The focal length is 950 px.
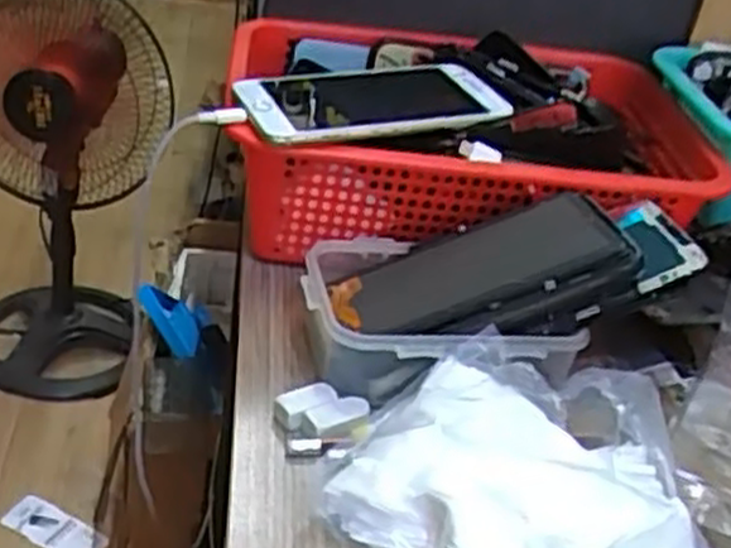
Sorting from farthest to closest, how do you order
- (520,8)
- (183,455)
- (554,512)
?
(183,455) → (520,8) → (554,512)

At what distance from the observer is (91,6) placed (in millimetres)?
1327

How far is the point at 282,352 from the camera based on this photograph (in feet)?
1.72

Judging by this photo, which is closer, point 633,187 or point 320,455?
point 320,455

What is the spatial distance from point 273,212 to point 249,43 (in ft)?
0.59

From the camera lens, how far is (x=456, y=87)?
605 mm

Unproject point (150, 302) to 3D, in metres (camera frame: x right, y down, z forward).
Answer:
(-0.263, 0.035, 1.151)

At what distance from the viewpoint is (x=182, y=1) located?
9.075ft

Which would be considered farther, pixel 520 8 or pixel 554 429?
pixel 520 8

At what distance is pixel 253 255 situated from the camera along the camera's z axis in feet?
1.94

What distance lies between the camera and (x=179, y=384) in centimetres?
126.6

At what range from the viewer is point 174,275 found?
138.5cm

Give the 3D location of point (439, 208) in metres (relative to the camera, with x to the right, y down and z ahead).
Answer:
(0.041, -0.037, 0.556)

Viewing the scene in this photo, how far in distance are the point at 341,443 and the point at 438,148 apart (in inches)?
7.52

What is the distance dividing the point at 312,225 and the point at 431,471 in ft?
0.69

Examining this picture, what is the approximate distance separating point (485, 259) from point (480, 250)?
0.041 ft

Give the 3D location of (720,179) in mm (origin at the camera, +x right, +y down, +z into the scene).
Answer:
(197, -52, 567)

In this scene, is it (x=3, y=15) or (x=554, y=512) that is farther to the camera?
(x=3, y=15)

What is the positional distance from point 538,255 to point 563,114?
0.325 feet

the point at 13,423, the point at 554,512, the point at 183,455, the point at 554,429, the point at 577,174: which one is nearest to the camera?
the point at 554,512

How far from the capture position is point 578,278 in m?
0.48

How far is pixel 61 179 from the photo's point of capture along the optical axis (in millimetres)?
1421

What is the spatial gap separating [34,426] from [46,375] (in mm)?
108
